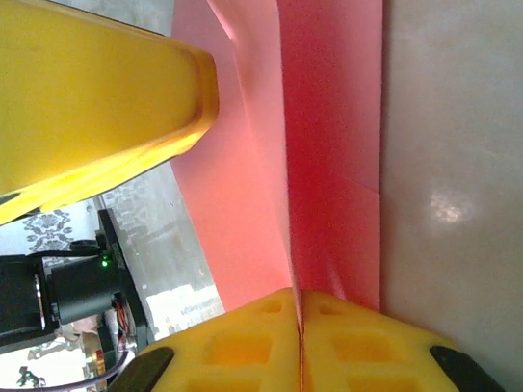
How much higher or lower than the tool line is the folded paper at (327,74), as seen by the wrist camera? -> up 55 mm
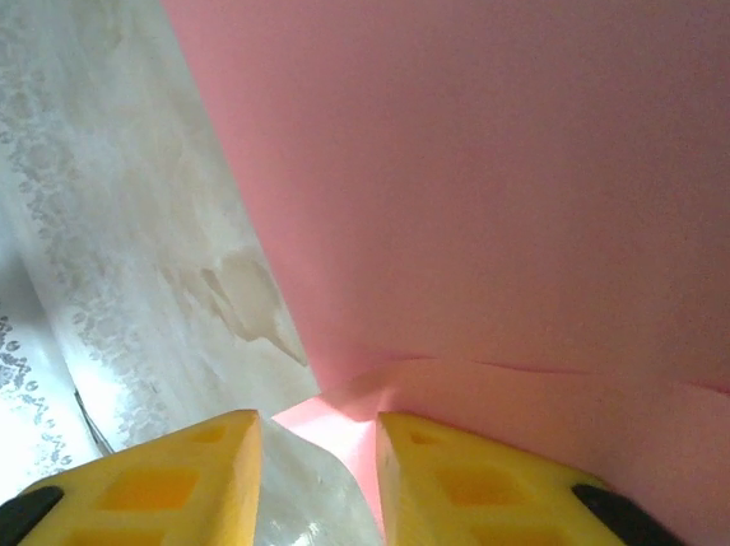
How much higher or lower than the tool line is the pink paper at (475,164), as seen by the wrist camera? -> up 55 mm
